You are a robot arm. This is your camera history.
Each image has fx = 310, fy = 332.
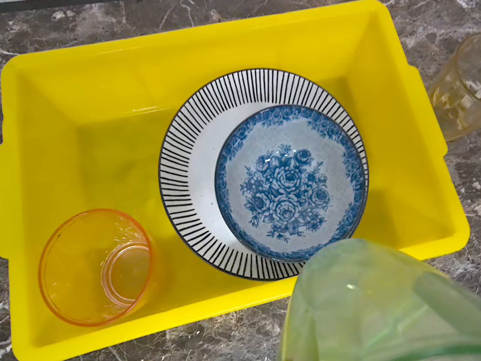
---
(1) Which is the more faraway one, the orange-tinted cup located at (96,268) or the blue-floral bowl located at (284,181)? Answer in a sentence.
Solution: My answer is the orange-tinted cup.
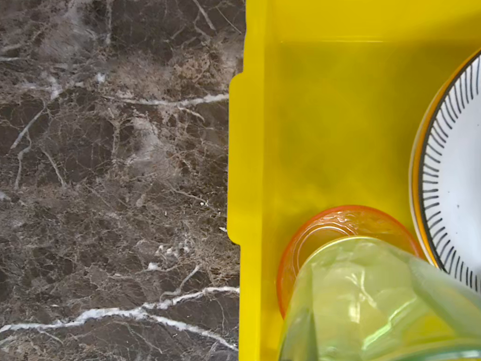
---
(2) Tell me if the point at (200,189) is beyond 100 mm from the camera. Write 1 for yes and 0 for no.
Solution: 1
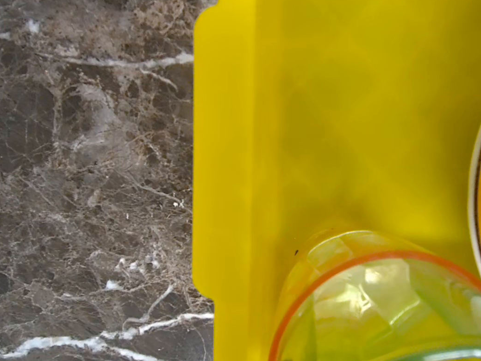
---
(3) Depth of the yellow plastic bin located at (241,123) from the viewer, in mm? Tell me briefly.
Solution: 103 mm, roughly.
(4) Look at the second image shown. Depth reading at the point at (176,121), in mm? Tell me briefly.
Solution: Looks like 287 mm.
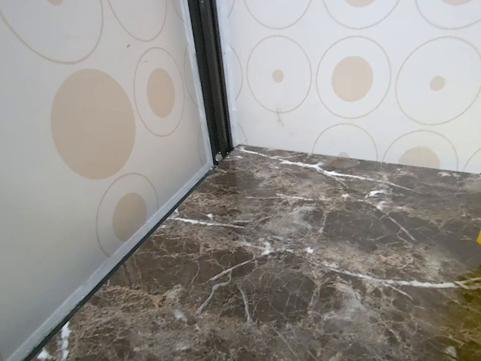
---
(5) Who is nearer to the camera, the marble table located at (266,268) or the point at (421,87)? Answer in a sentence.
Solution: The marble table located at (266,268) is the nearer one.
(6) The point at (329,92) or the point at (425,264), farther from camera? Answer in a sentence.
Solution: The point at (329,92) is further.
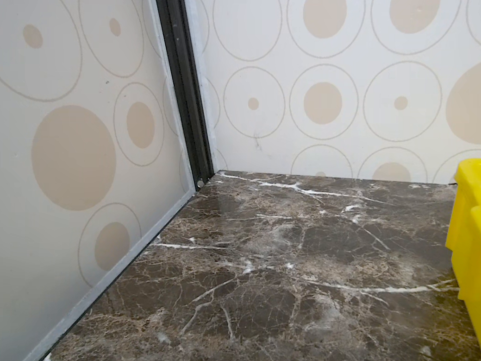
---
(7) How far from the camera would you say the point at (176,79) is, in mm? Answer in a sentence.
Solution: The point at (176,79) sits about 511 mm away.
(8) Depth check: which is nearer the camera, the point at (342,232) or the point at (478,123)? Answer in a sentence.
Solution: The point at (342,232) sits closer.
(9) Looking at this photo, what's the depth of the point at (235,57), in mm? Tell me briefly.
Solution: Looks like 499 mm.
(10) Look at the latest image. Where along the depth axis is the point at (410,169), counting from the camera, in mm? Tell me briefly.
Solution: Roughly 462 mm from the viewpoint.
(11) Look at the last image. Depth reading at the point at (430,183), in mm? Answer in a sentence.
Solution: Its depth is about 415 mm.
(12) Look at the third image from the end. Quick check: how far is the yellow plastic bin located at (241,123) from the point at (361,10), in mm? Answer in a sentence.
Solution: My estimate is 132 mm.
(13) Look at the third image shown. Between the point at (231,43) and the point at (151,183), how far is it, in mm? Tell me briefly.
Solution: 128 mm
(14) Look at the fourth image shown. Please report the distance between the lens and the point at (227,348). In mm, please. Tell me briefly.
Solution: 225 mm from the camera.
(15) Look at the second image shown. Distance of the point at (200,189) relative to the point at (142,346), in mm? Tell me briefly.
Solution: roughly 139 mm
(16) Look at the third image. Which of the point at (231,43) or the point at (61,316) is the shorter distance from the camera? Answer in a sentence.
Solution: The point at (231,43) is closest.
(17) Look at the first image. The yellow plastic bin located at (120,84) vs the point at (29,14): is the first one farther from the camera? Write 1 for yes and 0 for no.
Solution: 0
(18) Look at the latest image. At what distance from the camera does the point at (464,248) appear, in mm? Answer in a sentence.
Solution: The point at (464,248) sits about 240 mm away.
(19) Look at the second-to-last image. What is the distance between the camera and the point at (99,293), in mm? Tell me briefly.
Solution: Depth: 285 mm.
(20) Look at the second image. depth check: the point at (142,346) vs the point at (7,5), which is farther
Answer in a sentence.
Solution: That's the point at (7,5).
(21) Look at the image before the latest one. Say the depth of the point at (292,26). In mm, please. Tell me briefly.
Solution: Estimated at 451 mm.
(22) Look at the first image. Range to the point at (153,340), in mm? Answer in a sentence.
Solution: It's 317 mm away.
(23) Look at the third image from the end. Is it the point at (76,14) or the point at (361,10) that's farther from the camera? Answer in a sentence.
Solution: The farther one is the point at (76,14).
